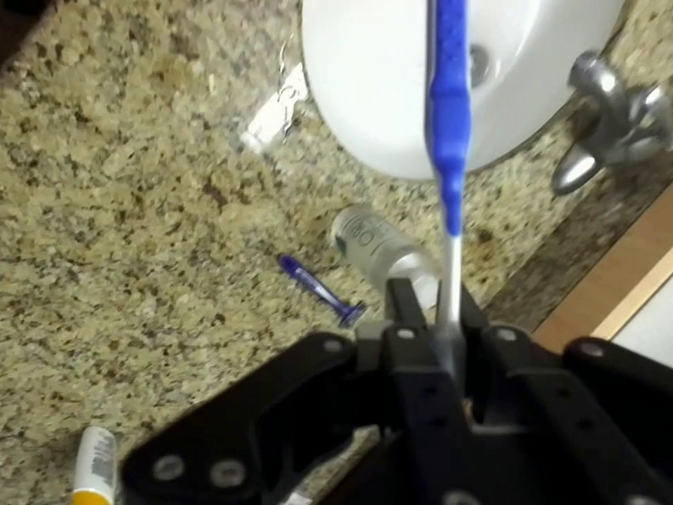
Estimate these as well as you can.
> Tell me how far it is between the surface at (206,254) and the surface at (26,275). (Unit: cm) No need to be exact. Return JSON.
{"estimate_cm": 16}
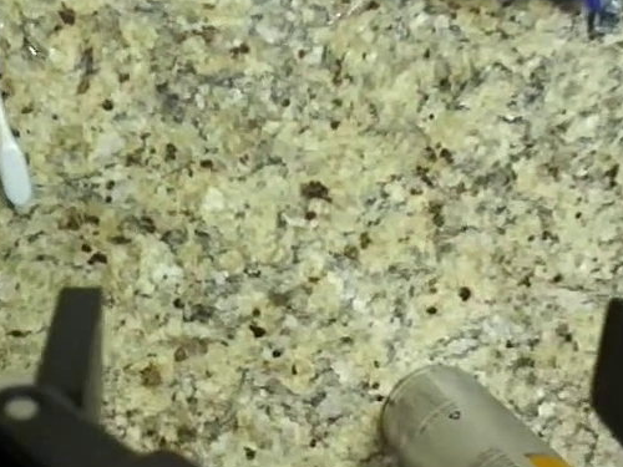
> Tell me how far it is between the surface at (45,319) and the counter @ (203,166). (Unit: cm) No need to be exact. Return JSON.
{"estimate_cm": 9}
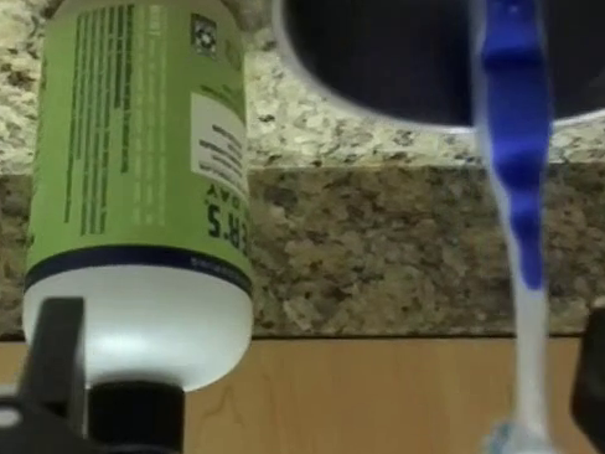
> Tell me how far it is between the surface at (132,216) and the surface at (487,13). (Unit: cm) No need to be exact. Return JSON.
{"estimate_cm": 13}
